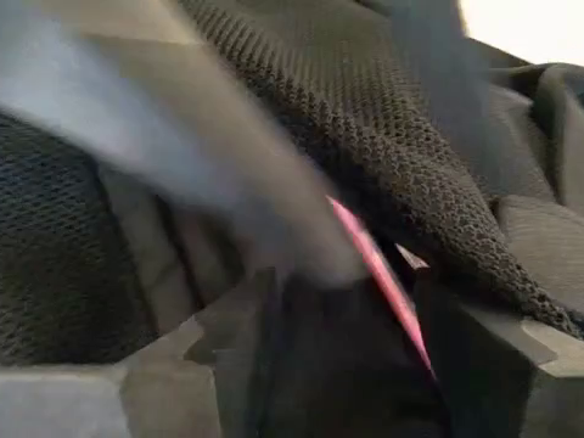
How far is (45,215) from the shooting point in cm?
10.3

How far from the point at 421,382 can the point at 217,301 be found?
0.198 ft

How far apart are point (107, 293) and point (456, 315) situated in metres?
0.087

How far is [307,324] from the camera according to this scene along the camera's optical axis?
11.1 cm

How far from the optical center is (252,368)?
3.00 inches

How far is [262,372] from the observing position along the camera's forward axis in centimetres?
8.5

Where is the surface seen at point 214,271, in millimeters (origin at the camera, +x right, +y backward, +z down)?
(-23, -118, 16)

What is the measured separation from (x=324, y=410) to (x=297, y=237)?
0.047 m

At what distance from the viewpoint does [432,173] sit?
91mm

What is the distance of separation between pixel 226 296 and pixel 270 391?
0.034 meters

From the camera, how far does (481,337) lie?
71 mm

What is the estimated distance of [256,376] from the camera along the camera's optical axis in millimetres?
79

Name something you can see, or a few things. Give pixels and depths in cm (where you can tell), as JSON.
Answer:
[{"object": "backpack", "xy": [326, 111]}, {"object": "thin pink strip", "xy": [381, 280], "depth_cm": 10.8}]

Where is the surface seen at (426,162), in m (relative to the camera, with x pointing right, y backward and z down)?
(0.032, -0.092, -0.013)

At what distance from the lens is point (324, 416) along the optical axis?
103mm

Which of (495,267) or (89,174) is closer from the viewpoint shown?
(495,267)
